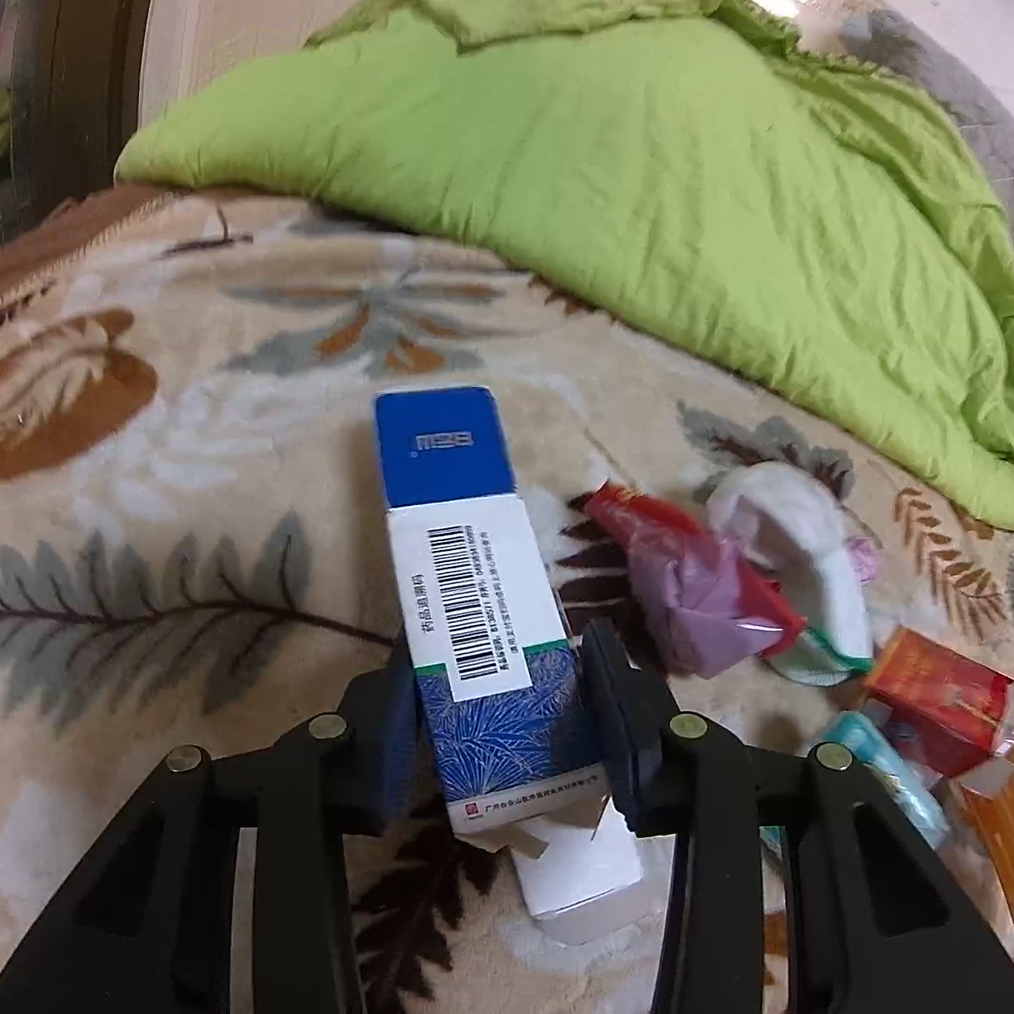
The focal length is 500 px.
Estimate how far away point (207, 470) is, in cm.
15.2
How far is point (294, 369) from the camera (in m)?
0.202
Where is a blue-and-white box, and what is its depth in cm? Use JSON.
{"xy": [513, 740], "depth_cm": 9.1}
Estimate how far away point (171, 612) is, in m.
0.117
